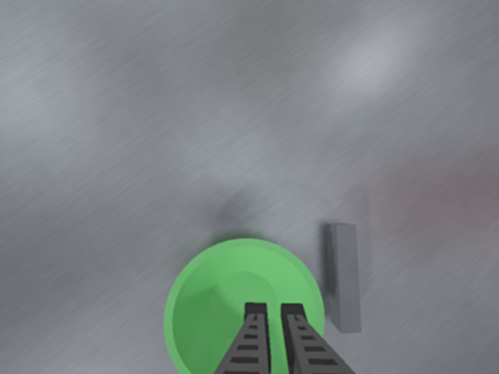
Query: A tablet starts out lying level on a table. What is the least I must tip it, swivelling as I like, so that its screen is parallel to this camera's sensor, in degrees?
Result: 6
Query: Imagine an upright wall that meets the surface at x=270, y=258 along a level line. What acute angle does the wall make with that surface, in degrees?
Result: 39
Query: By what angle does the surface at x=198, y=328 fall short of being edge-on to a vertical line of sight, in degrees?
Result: 45
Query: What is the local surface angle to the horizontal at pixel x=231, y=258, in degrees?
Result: 48
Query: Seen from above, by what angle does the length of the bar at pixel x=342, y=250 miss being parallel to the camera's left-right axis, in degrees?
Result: 89
